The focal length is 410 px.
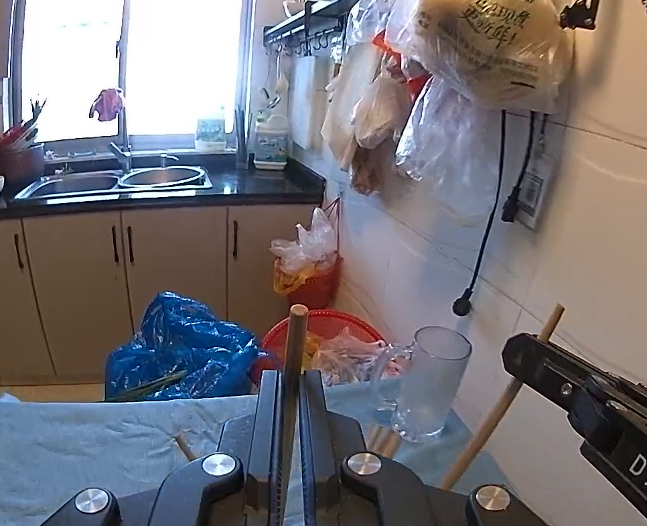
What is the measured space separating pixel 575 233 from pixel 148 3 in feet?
6.328

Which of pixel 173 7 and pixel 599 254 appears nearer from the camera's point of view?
pixel 599 254

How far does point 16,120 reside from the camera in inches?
57.70

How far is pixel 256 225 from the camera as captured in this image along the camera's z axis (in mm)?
1457

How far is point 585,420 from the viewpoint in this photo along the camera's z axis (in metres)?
0.108

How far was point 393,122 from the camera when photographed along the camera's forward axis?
87.7 centimetres

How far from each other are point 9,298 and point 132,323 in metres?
0.510

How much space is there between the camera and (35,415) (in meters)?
0.460

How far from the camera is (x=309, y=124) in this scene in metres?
1.489

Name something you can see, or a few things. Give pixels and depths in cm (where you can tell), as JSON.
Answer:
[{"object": "blue bag", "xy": [181, 349]}, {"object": "clear glass mug", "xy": [426, 382]}, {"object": "light blue towel", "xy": [81, 453], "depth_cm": 42.7}, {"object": "wooden chopstick", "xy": [295, 339]}]

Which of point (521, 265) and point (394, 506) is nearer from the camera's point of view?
point (394, 506)

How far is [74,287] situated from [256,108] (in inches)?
42.79

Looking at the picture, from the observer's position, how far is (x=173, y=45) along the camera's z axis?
1.644m

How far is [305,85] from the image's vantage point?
151.0 centimetres

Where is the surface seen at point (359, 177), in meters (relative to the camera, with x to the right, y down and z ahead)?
(0.096, -0.225, 1.076)

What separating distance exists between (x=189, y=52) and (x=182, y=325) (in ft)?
4.666

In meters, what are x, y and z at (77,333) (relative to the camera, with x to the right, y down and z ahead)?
(-0.935, 0.265, 1.355)

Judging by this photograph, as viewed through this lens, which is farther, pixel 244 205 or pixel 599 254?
pixel 244 205
